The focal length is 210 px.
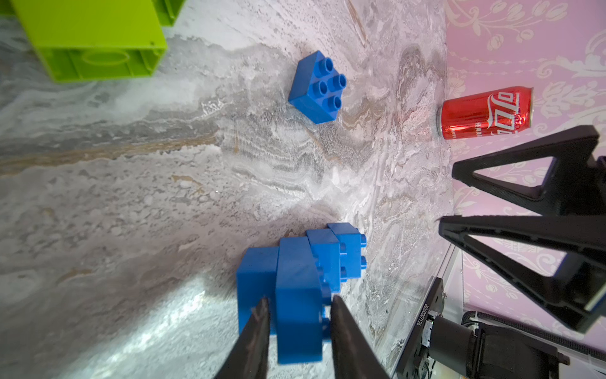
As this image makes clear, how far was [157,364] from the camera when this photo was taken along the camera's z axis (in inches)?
4.01

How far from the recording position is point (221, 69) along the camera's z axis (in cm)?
11.6

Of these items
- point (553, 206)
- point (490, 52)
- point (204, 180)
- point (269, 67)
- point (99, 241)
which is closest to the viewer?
point (99, 241)

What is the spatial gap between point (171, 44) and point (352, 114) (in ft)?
0.49

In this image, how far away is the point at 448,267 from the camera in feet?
1.57

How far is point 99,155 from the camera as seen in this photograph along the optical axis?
0.09m

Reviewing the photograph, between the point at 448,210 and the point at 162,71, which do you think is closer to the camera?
the point at 162,71

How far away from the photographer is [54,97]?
0.249ft

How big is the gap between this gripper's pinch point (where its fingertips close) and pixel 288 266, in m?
0.02

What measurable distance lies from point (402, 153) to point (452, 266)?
1.228 feet

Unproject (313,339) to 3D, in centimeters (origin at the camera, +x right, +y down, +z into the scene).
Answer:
(0.5, 5.9, 8.7)

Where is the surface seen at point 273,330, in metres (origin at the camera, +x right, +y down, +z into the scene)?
(-0.013, 0.065, 0.103)

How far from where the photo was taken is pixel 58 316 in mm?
79

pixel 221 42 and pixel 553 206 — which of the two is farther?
pixel 553 206

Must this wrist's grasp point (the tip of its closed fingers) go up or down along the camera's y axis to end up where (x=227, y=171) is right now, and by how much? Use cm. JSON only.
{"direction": "up", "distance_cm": 5.8}

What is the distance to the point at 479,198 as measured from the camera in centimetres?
51.5

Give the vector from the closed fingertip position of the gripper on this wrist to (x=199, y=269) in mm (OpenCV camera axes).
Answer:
(-54, -9, 18)

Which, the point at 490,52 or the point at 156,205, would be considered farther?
the point at 490,52

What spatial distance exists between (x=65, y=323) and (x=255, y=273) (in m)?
0.07

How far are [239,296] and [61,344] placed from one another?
0.07m

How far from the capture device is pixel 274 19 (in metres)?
0.14

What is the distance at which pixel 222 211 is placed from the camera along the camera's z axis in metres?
0.12

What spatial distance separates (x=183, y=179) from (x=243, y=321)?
0.235 feet

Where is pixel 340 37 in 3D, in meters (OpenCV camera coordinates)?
(0.034, -0.121, 0.185)

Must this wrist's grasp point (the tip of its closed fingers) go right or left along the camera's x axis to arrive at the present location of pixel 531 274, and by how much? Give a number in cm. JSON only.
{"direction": "right", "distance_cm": 14.3}

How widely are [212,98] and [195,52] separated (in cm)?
2.1

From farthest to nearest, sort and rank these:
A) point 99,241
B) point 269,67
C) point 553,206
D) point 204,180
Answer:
point 553,206 → point 269,67 → point 204,180 → point 99,241
